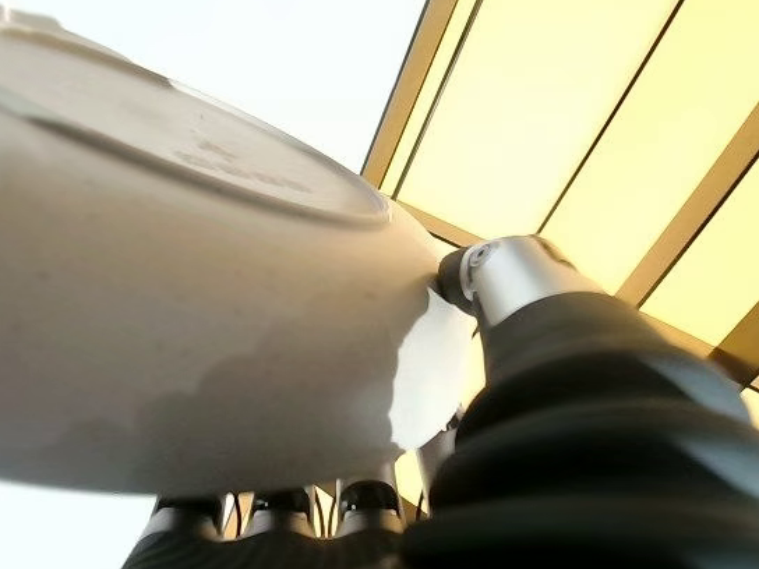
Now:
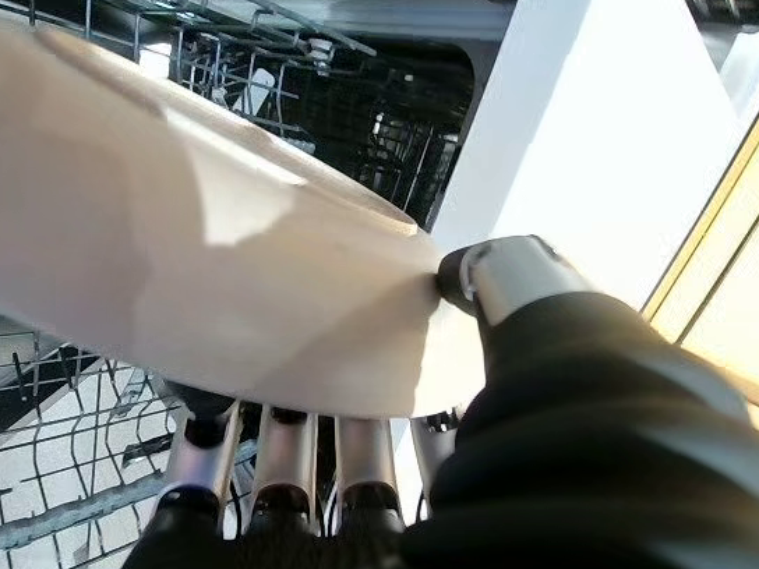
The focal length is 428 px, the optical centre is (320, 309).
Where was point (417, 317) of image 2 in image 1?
moved
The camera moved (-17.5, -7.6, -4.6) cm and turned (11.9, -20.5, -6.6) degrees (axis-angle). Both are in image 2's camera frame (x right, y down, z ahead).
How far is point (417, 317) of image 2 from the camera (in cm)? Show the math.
In image 1: it moved, so can't triangulate
Estimated depth ~ 9.8 cm
